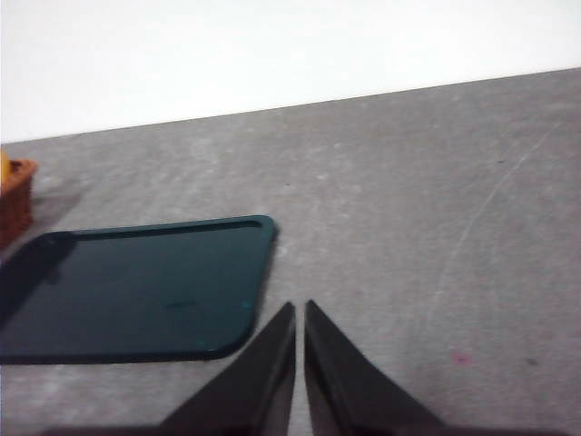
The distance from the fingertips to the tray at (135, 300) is 0.247 meters.
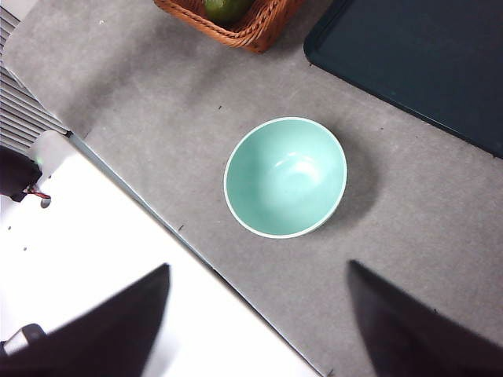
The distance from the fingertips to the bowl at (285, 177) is 0.272 meters.
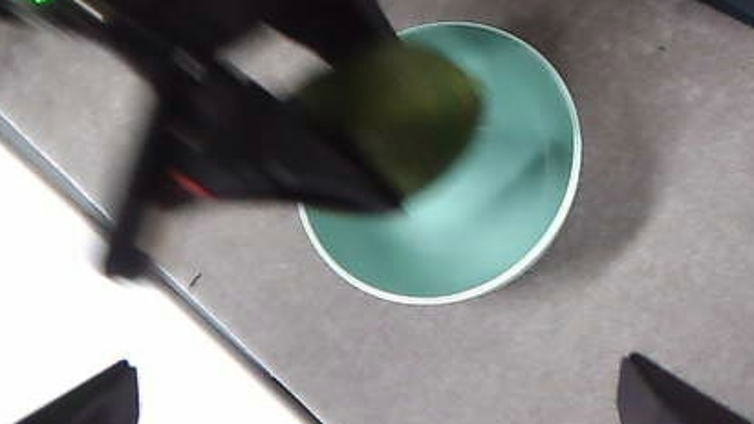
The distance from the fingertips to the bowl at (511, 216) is 0.258 meters.
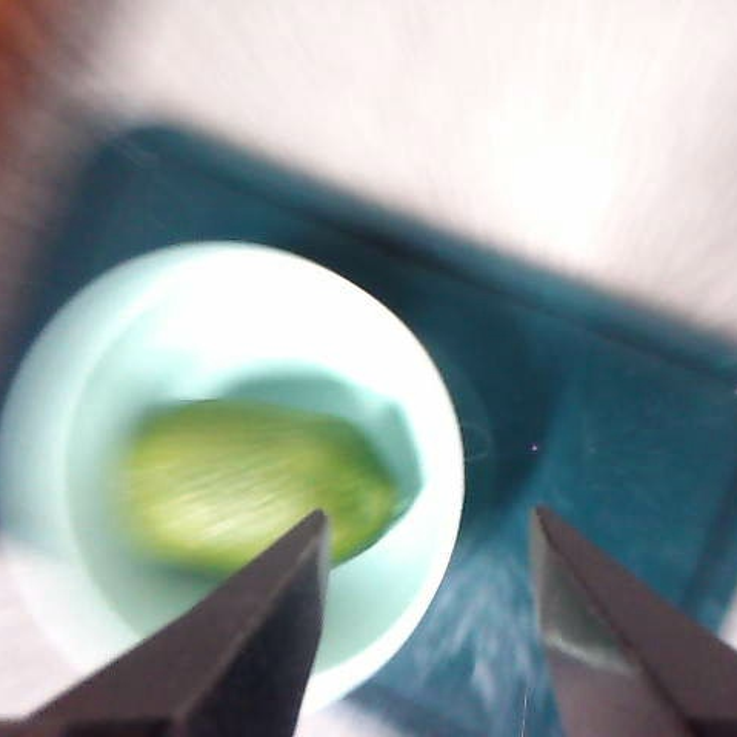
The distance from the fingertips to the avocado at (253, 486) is 0.075 meters.
